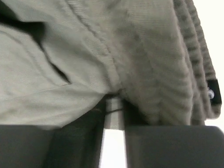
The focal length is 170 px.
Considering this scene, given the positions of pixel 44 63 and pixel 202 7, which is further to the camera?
pixel 44 63

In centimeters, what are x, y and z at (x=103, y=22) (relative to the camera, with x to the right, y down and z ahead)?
(-0.5, -3.4, 9.4)

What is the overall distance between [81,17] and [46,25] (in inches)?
1.34

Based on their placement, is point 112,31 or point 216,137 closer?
point 216,137

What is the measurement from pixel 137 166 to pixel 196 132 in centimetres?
1.3

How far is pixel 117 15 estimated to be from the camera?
0.290 feet

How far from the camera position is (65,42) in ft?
0.399

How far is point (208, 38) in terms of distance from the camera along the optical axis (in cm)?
10.5

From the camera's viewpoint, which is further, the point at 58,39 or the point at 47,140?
the point at 58,39

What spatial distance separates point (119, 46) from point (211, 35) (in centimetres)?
5.9

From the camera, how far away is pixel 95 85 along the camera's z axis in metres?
0.133

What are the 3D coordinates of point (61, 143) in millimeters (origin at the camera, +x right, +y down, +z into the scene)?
(-12, 14, 42)

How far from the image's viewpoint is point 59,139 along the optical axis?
0.131ft

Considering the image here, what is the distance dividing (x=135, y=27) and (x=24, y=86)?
0.131 metres

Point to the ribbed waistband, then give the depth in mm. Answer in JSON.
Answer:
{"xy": [183, 58], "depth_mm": 90}

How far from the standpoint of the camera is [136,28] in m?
0.088

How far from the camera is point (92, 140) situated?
2.45 inches

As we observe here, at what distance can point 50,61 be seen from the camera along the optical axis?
135mm
